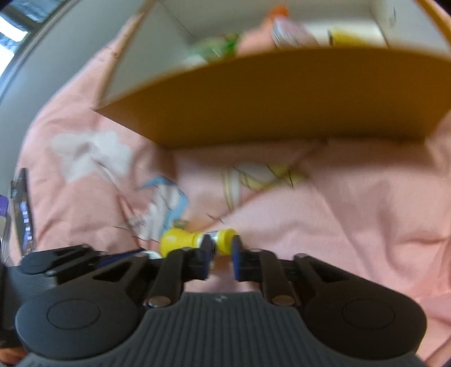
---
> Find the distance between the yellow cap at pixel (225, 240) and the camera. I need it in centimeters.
13.3
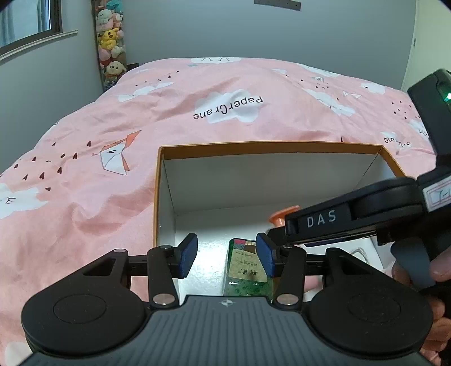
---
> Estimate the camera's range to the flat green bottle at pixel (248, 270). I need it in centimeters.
18.8
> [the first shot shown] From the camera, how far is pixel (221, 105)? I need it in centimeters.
15.0
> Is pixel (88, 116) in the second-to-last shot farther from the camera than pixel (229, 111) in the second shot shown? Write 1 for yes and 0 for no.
0
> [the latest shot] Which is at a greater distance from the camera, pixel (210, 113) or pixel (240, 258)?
pixel (210, 113)
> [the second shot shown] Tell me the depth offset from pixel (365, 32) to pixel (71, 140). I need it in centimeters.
-94.7
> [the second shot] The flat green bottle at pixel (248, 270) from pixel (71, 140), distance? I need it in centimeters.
45.6
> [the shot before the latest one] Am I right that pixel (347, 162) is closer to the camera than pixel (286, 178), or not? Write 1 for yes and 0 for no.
1
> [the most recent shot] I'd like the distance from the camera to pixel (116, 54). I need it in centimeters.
139.6
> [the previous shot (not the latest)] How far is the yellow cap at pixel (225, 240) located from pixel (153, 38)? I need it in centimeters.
25.6
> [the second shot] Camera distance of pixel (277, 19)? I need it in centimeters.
137.9
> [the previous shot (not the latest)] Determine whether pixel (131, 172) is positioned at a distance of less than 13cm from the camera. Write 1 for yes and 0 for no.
0
